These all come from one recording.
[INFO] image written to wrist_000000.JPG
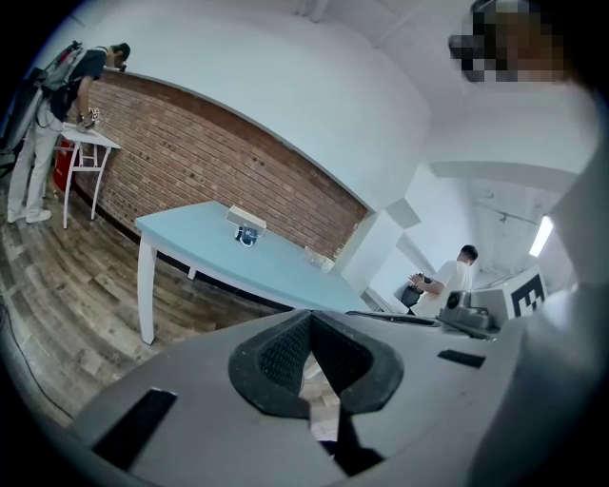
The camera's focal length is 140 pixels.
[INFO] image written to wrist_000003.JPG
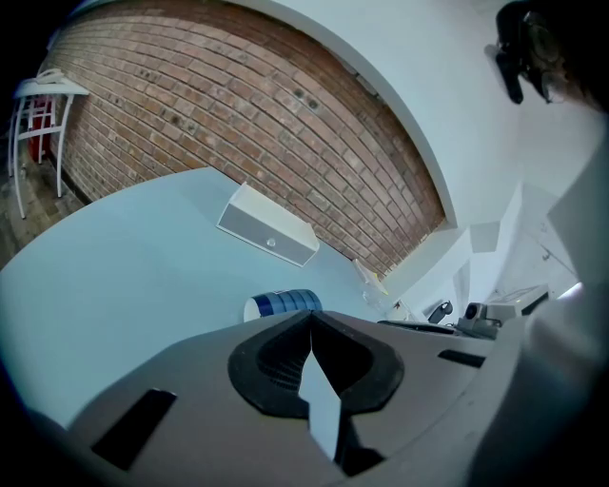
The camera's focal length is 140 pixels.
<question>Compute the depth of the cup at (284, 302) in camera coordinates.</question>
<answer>The range from the camera to the cup at (284, 302) is 16.7 centimeters.</answer>
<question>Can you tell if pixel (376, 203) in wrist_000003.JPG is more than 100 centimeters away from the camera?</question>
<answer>nope</answer>
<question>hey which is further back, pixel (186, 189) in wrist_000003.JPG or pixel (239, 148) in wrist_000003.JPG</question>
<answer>Between pixel (239, 148) in wrist_000003.JPG and pixel (186, 189) in wrist_000003.JPG, the one that lies farther from the camera is pixel (239, 148) in wrist_000003.JPG.</answer>
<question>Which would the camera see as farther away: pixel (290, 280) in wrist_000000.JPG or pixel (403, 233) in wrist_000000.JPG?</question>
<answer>Depth comparison of pixel (290, 280) in wrist_000000.JPG and pixel (403, 233) in wrist_000000.JPG: the farther is pixel (403, 233) in wrist_000000.JPG.</answer>
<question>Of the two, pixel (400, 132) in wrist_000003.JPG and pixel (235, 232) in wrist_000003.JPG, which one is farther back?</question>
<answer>For pixel (400, 132) in wrist_000003.JPG versus pixel (235, 232) in wrist_000003.JPG, the deeper object is pixel (400, 132) in wrist_000003.JPG.</answer>
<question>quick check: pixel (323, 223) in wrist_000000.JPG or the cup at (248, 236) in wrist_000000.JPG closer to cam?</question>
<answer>Looking at pixel (323, 223) in wrist_000000.JPG and the cup at (248, 236) in wrist_000000.JPG, what sits nearer the lens is the cup at (248, 236) in wrist_000000.JPG.</answer>
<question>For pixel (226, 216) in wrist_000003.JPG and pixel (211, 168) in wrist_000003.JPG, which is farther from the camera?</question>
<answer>Of pixel (226, 216) in wrist_000003.JPG and pixel (211, 168) in wrist_000003.JPG, the camera is farther from pixel (211, 168) in wrist_000003.JPG.</answer>
